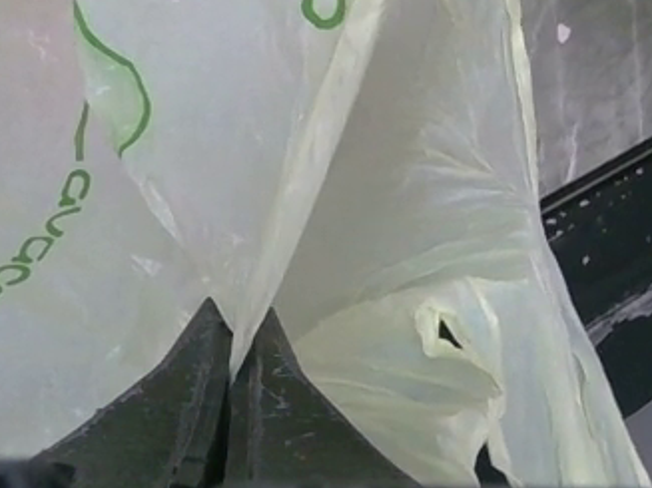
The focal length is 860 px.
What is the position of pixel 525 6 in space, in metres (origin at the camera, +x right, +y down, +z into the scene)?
(0.102, -0.122, 0.446)

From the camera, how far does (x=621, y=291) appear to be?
468mm

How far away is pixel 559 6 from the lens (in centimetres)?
45.4

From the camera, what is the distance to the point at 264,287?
12.7cm

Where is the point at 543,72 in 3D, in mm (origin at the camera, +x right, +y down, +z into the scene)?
(112, -89, 450)

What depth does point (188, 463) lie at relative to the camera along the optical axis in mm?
80

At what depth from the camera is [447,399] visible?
202mm

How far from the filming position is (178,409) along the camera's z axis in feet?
0.308

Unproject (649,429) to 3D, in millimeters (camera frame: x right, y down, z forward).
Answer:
(173, 99, 475)

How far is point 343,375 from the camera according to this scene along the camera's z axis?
200 millimetres

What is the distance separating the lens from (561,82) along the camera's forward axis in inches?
17.92

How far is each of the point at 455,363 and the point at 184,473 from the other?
0.441 ft

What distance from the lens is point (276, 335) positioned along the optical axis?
4.79 inches
